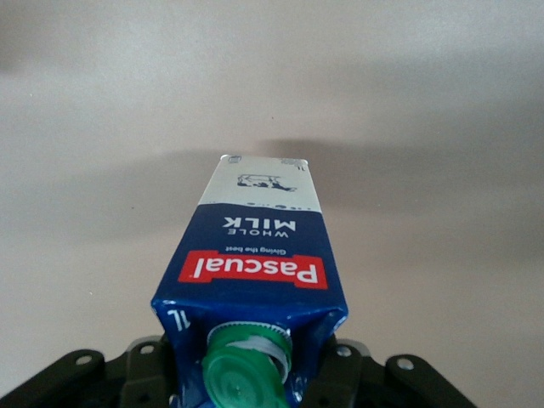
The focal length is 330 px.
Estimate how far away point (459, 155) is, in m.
0.39
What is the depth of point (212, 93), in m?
0.36
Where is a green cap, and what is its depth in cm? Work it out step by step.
Position in the image: (242, 365)
Opposite edges: (203, 365), (290, 365)
Size in the image = 290 - 203 = 87 px
True size: about 2.8 cm
Depth = focal length * true size / size in the image = 330 * 2.8 / 87 = 10.6 cm
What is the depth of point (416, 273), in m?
0.45
